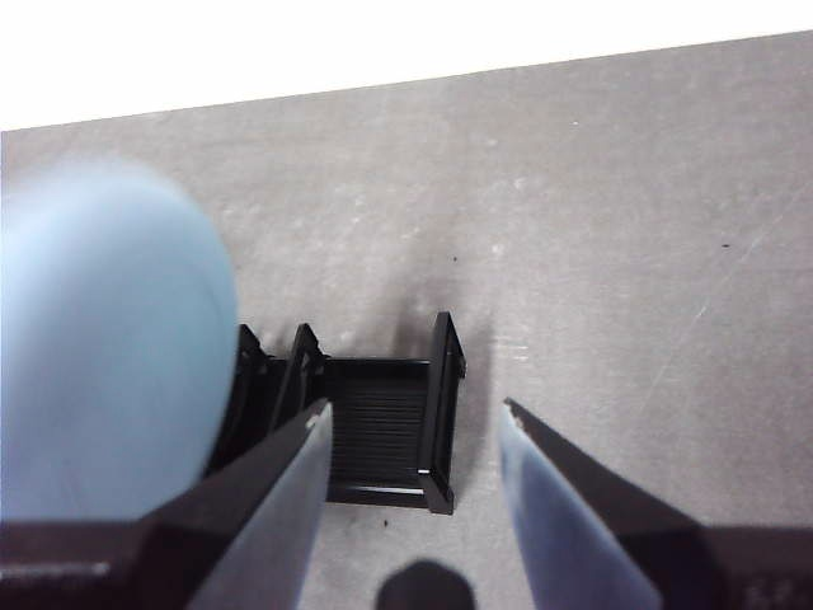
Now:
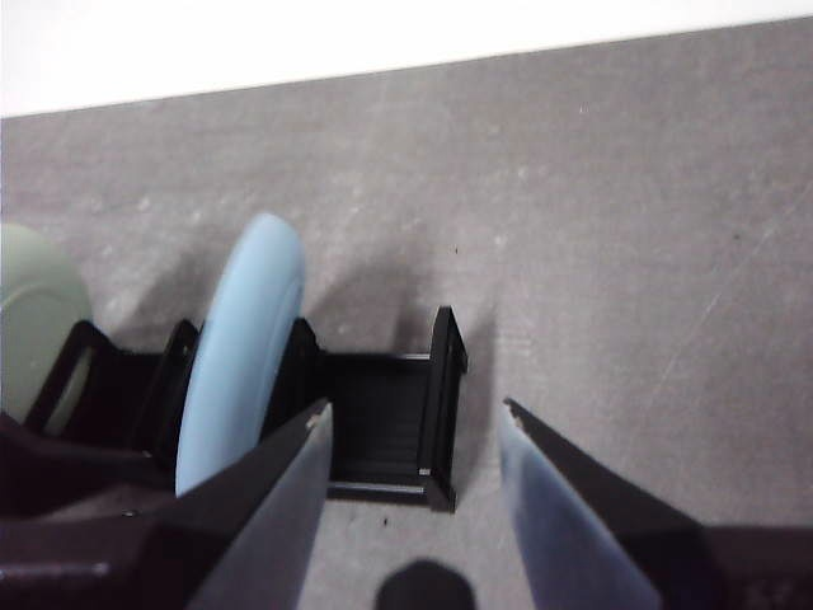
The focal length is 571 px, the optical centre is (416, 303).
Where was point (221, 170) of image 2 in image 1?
[226, 181]
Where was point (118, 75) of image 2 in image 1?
[125, 89]
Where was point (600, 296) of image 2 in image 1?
[594, 303]
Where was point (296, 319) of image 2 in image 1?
[300, 325]
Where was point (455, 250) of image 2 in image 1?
[454, 259]
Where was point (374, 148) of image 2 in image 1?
[374, 159]
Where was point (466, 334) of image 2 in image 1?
[464, 340]
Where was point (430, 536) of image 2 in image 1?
[429, 536]
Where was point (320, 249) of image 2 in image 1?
[322, 258]
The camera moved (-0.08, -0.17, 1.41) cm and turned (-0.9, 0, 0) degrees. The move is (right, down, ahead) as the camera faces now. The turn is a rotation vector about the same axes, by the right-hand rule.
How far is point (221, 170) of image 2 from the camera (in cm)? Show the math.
Same point in image 1: (226, 181)
Lens distortion: small
Without the rotation = (226, 181) rotated by (0.9, 0, 0) degrees = (225, 172)
Disparity in x = 225 - 221 = 4 px, too small to triangulate
Depth by eye: about 66.0 cm
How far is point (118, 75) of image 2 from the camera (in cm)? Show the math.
Same point in image 1: (125, 89)
Lens distortion: small
Without the rotation = (125, 89) rotated by (0.9, 0, 0) degrees = (123, 79)
Disparity in x = 123 - 118 = 5 px, too small to triangulate
Depth by eye: about 76.8 cm
